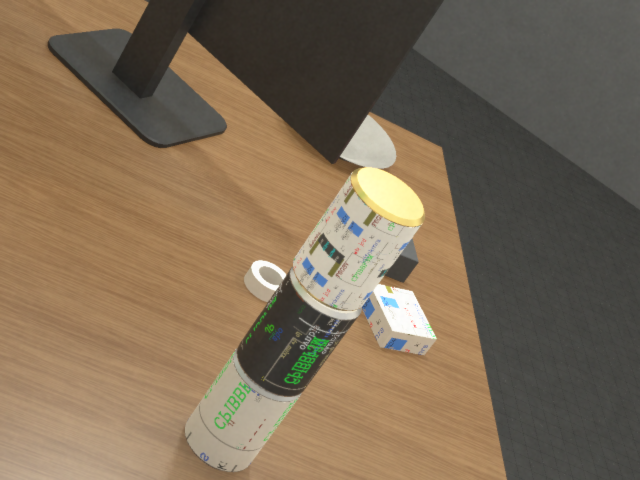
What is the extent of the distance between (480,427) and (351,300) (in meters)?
0.466

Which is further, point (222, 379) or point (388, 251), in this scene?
point (222, 379)

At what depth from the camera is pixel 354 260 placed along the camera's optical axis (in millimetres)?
1120

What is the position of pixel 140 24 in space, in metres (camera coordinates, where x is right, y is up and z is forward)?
(-0.228, 0.273, 1.676)

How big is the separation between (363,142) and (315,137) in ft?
1.178

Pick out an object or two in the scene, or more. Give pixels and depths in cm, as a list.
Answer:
- box [398,320]: 157.7 cm
- monitor [265,49]: 161.9 cm

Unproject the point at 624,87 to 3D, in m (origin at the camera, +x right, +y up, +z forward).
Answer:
(1.046, 0.524, 4.540)

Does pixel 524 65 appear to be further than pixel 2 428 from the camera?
Yes

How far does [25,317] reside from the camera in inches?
50.50

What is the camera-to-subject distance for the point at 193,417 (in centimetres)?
126.3

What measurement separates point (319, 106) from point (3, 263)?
45.5cm

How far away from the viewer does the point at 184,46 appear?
6.243 feet

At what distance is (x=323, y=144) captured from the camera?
5.263ft

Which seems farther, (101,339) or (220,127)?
(220,127)

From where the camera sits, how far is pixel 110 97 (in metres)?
1.664

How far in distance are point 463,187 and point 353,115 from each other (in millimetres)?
2516

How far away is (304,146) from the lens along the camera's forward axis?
73.26 inches

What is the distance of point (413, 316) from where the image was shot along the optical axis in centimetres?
160.2
